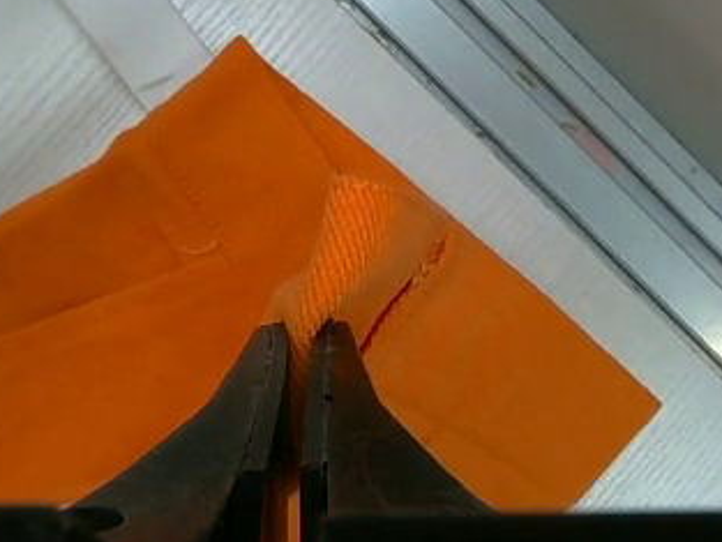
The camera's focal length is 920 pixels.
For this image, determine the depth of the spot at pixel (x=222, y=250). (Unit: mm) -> 308 mm
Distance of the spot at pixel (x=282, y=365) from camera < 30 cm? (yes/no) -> yes
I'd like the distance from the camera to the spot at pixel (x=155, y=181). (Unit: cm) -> 30.5 cm
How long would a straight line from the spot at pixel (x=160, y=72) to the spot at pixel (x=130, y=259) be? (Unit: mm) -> 64 mm
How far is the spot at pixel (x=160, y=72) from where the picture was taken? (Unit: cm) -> 29.9 cm
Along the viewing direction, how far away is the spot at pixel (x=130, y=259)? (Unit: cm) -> 30.9 cm
